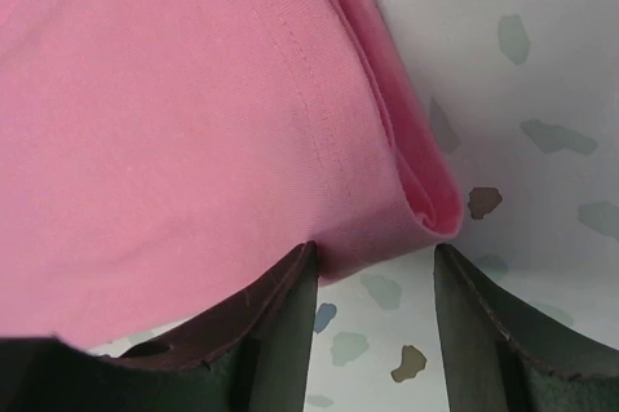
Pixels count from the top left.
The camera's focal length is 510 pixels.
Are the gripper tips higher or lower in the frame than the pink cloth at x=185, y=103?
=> Lower.
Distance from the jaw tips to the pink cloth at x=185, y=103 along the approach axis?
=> Approx. 1.4 inches.
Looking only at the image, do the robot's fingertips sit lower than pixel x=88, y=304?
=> No.
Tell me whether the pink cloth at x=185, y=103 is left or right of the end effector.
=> Left.
